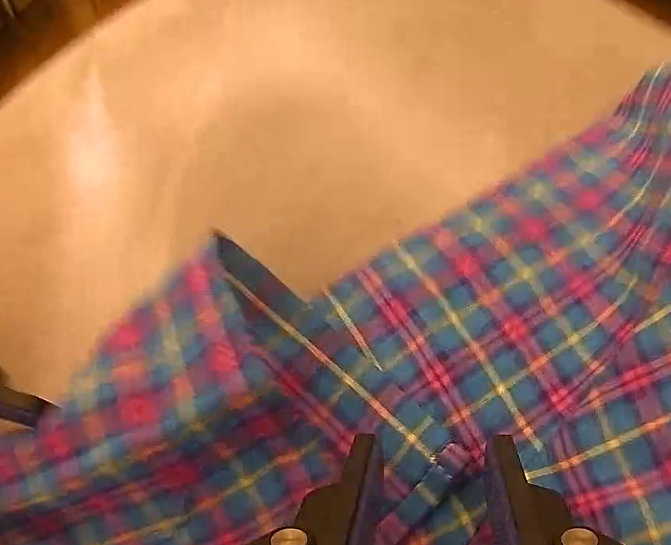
How far does the camera sit from the spot at column 527, row 504?
a: 8 centimetres
b: 4 centimetres
Answer: a
How far does the camera sit from the spot at column 581, row 418?
a: 22 centimetres
b: 6 centimetres
c: 43 centimetres
d: 11 centimetres
Answer: d
How far does the camera sit from the spot at column 368, row 472?
a: 5 centimetres
b: 3 centimetres
c: 10 centimetres
d: 1 centimetre
Answer: c
